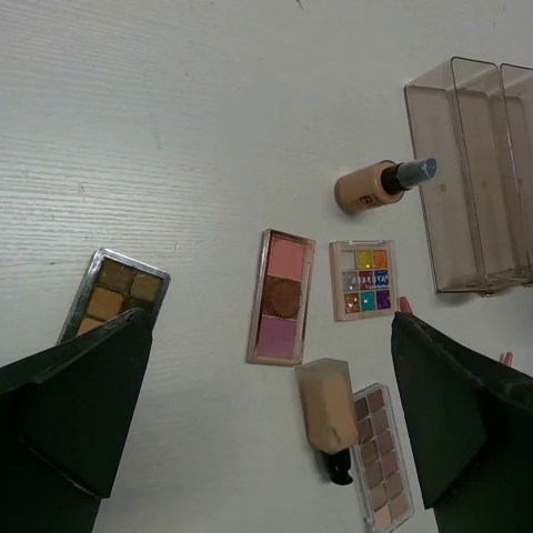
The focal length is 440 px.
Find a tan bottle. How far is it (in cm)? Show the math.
Position in the image: (380, 183)
Endpoints: (380, 162), (393, 202)
Size in the image = √((393 - 380)² + (202 - 162)²) = 42 px
Actual size ≈ 3.4 cm
Depth = focal length · actual size / size in the image = 440 · 3.4 / 42 = 35.6 cm
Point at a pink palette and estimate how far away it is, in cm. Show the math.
Position in the image: (277, 335)
Endpoints: (274, 364), (288, 235)
Size in the image = √((288 - 274)² + (364 - 235)²) = 130 px
Actual size ≈ 10.4 cm
Depth = focal length · actual size / size in the image = 440 · 10.4 / 130 = 35.2 cm
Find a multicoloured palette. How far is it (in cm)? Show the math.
Position in the image: (361, 263)
Endpoints: (360, 241), (365, 317)
Size in the image = √((365 - 360)² + (317 - 241)²) = 76 px
Actual size ≈ 7.0 cm
Depth = focal length · actual size / size in the image = 440 · 7.0 / 76 = 40.5 cm
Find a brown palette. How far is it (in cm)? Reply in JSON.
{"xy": [119, 283], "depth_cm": 28.8}
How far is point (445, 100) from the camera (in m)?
0.491
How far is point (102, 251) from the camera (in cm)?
28.5
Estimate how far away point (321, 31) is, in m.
0.401
